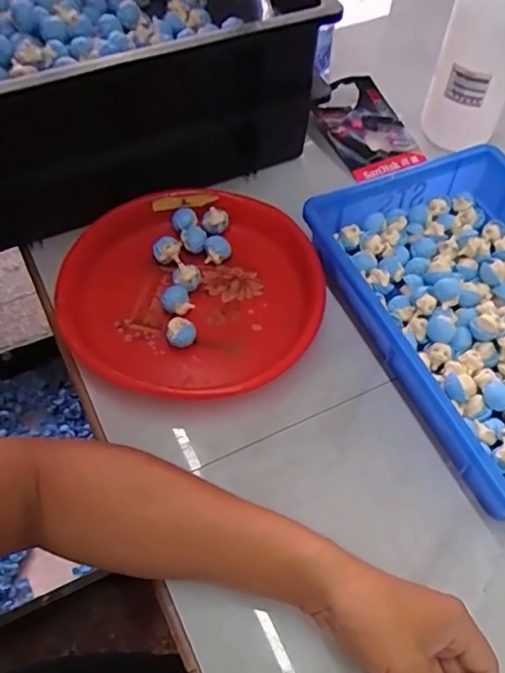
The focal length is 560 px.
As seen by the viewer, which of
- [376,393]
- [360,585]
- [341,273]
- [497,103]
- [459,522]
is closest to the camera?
[360,585]

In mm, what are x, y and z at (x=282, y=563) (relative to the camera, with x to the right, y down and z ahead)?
(20, 155, 366)

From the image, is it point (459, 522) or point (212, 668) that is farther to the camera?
point (459, 522)

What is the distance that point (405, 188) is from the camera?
615 millimetres

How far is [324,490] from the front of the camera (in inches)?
18.58

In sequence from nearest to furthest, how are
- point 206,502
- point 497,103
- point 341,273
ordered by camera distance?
point 206,502, point 341,273, point 497,103

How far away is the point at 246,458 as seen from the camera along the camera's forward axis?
1.588ft

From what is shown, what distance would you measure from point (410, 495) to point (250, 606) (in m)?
0.167

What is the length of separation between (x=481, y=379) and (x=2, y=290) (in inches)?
50.68

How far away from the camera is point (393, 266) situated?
0.581 meters

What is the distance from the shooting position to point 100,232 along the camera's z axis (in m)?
0.589

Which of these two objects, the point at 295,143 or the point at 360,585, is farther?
the point at 295,143

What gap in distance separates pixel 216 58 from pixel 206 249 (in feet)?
0.562

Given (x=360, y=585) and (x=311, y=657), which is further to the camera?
(x=311, y=657)

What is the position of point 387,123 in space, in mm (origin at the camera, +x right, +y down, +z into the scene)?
(170, -265, 716)

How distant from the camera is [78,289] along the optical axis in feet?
1.834

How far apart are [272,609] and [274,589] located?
0.113 feet

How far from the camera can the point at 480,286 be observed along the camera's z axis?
559 millimetres

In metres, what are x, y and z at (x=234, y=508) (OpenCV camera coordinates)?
(-0.012, 0.122, 0.385)

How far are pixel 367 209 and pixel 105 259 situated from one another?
0.923 feet

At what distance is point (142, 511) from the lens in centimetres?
38.2

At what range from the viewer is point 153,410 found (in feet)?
1.674

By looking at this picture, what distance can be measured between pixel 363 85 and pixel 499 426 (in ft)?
1.547
